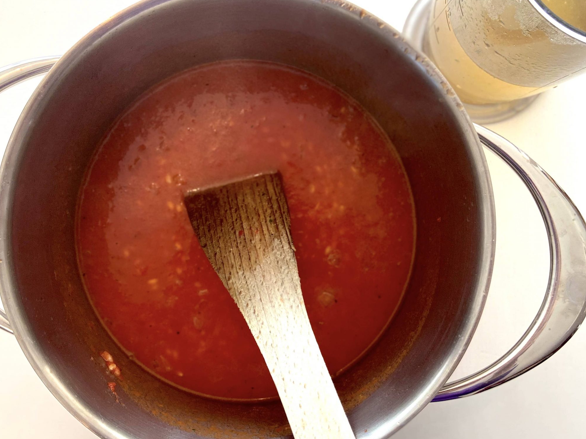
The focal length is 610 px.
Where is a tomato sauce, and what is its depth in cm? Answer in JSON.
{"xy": [230, 148], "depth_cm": 29.9}
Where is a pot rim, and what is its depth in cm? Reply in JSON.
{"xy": [34, 344], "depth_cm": 24.5}
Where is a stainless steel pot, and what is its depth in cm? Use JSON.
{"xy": [167, 54], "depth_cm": 28.6}
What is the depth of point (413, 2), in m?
0.334
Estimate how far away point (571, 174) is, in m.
0.329
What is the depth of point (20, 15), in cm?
34.0
